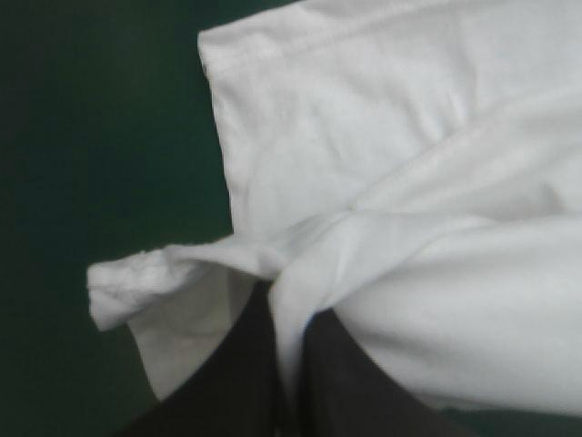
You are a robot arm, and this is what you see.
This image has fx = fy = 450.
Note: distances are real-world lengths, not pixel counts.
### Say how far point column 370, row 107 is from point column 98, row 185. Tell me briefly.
Roughly 143 millimetres in a straight line.

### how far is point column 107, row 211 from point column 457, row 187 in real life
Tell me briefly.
They're about 171 millimetres apart.

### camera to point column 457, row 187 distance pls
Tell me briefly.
The camera is 198 millimetres from point column 457, row 187.

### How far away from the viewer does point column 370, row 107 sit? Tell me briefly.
I'd estimate 211 millimetres.

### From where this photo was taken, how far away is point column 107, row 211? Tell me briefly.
The depth is 232 millimetres.

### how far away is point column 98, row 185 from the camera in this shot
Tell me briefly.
Its depth is about 233 millimetres.

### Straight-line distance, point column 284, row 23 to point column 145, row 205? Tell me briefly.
Close to 113 millimetres.

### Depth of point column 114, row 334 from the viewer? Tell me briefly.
Its depth is about 229 millimetres.

